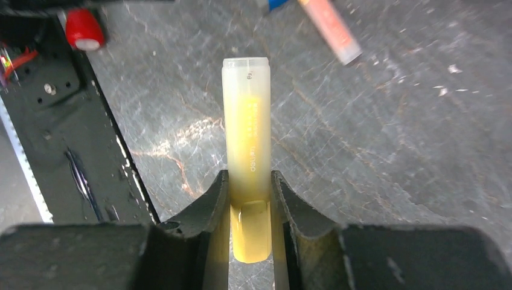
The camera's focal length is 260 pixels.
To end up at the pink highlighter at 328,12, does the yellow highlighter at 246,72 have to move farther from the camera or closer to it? farther
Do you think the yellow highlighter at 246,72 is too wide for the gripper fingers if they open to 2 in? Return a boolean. false
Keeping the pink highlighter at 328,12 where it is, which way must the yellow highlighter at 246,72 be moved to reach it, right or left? right
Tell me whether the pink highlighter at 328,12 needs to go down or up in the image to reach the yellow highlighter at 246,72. down
